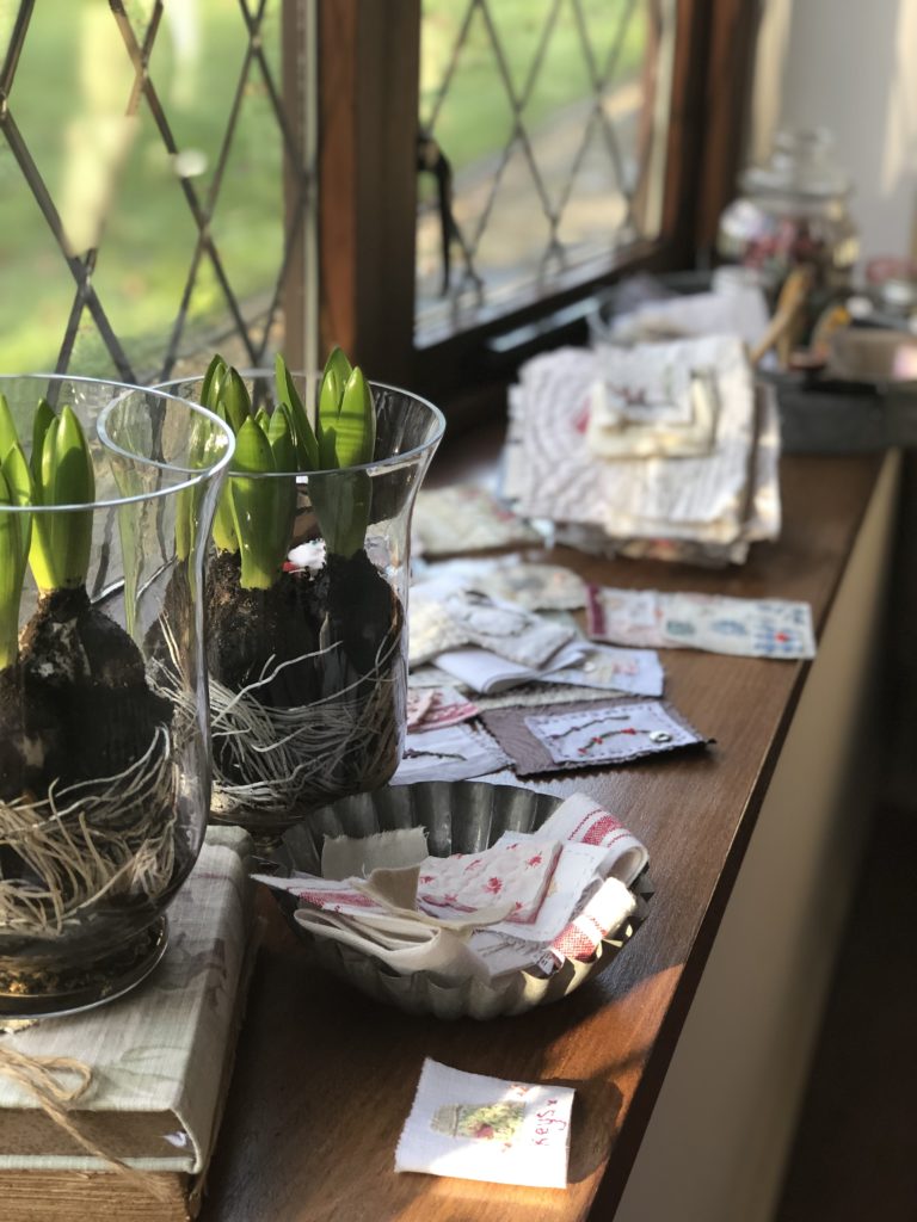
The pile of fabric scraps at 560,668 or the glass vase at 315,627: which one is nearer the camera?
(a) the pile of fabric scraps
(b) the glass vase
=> (b)
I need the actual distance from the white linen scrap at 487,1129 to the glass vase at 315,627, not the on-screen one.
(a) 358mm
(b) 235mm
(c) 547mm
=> (b)
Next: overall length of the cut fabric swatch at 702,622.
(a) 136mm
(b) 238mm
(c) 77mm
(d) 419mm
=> (a)
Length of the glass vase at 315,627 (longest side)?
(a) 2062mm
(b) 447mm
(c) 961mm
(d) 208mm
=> (d)
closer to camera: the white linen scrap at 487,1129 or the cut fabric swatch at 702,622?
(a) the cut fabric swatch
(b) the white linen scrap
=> (b)
